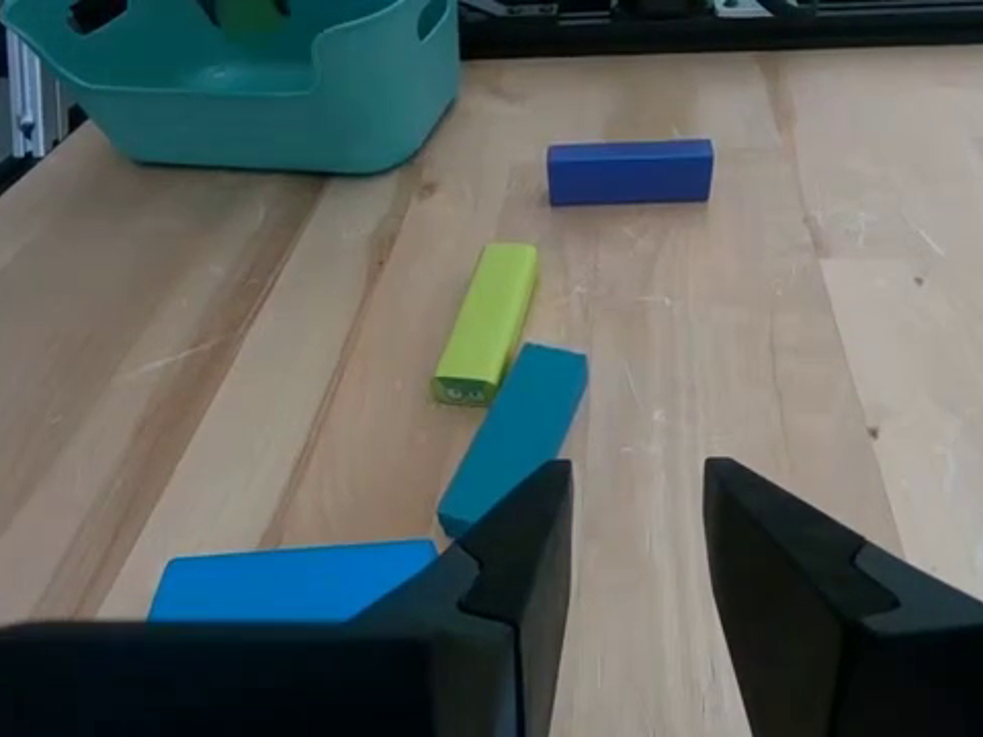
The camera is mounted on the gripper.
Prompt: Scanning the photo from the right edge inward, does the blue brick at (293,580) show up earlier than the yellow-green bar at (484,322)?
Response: no

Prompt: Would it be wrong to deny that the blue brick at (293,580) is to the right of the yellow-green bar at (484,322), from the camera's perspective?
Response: no

